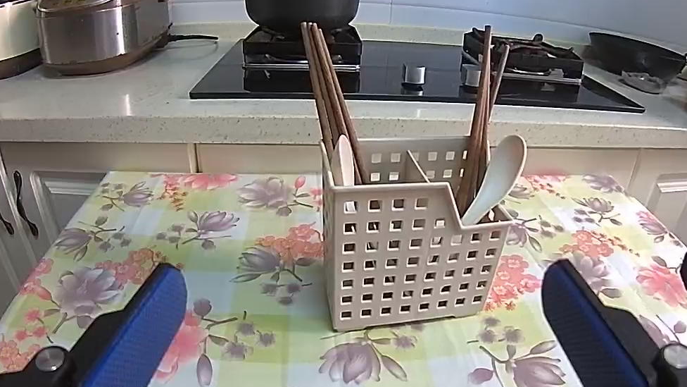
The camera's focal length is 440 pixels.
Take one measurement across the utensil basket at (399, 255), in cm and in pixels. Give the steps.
True span: about 15.9 cm
Opposite edges: (413, 139), (421, 320)
Span in the image = sqrt((421 - 413)^2 + (320 - 139)^2) = 181 px
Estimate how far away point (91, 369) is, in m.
0.064
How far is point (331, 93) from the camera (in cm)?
35.4
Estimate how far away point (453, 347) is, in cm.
34.1
